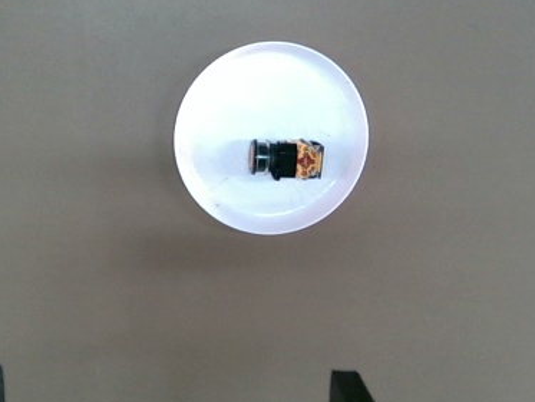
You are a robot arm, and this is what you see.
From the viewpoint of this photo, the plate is 531 mm away.
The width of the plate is 184 mm.
